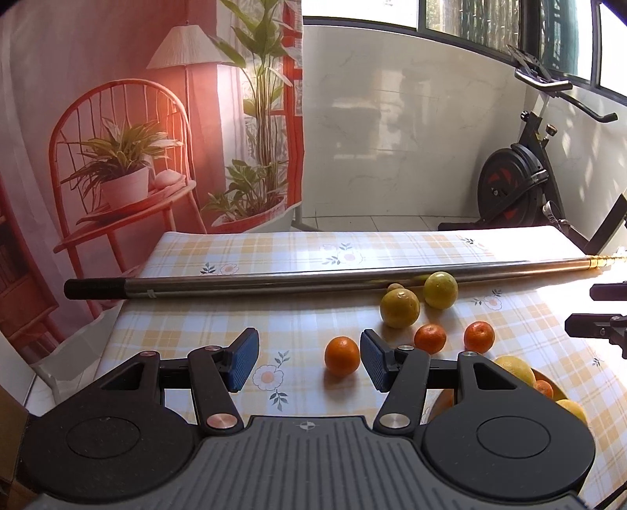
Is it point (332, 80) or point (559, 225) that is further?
point (332, 80)

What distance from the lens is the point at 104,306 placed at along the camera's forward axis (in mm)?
698

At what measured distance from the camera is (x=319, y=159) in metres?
1.341

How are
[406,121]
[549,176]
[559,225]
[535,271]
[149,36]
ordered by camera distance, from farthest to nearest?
[406,121]
[549,176]
[559,225]
[149,36]
[535,271]

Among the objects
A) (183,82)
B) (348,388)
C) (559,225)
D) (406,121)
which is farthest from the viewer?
(406,121)

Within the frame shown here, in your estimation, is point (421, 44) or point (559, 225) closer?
point (559, 225)

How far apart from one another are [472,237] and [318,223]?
1037mm

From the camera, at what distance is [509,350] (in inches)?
11.42

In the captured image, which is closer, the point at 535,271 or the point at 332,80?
the point at 535,271

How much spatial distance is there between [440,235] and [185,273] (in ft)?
1.453

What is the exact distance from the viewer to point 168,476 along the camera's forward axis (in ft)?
0.131

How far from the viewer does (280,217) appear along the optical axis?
1168 mm

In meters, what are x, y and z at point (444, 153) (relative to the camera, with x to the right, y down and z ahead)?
(0.725, -0.594, 1.357)

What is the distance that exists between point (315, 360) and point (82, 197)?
0.671 meters

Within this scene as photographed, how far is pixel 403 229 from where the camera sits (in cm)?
146.7

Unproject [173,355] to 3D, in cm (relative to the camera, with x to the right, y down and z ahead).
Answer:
(-14.8, 9.9, 29.0)

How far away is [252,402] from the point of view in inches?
9.99

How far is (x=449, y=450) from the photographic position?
0.046 m

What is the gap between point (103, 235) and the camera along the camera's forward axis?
2.084 feet

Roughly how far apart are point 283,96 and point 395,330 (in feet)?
3.009

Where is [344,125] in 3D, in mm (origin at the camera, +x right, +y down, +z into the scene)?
(168, -649, 1248)

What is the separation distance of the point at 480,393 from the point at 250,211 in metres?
1.029

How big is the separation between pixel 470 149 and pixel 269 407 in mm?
1620
